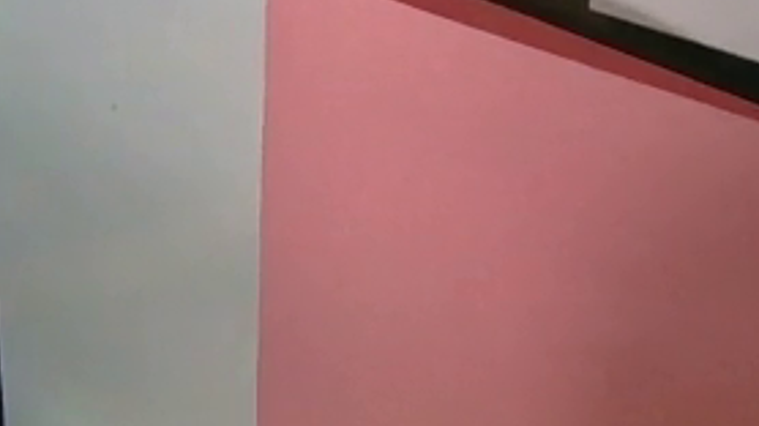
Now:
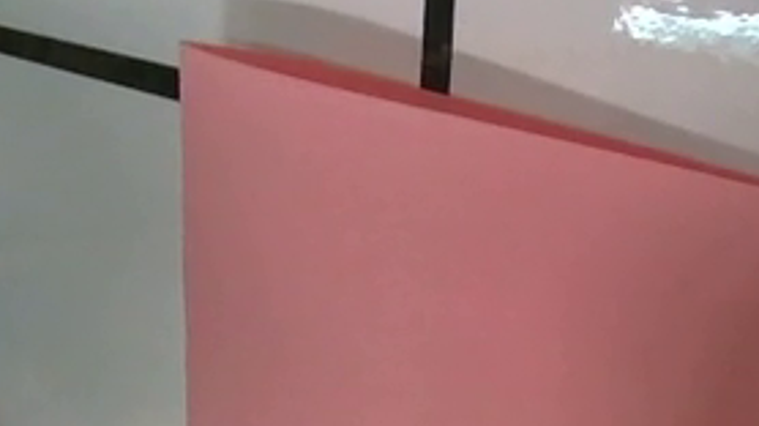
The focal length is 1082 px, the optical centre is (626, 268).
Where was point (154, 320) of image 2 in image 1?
[197, 190]
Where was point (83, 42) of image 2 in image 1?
out of view
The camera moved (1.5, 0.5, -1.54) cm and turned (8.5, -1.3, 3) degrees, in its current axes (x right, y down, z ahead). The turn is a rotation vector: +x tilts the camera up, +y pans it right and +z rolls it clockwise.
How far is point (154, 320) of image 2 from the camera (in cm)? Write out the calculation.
Match in image 1: (197, 190)
Lens distortion: small
With the camera's turn undone = (197, 190) rotated by (-8.5, 1.3, -3) degrees = (225, 373)
Disparity in x = 225 - 154 = 71 px
Pixels from centre = 225 - 626 = -401 px
Depth = (focal length * move right - pixels from centre * move ahead) / disparity = (1082 * 1.5 - (-401) * (-1.54)) / 71 = (1623 - 617.54) / 71 = 1005.46 / 71 = 14.2 cm
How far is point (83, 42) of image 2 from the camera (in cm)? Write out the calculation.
Match in image 1: out of view, so can't triangulate
Depth ~ 13.7 cm
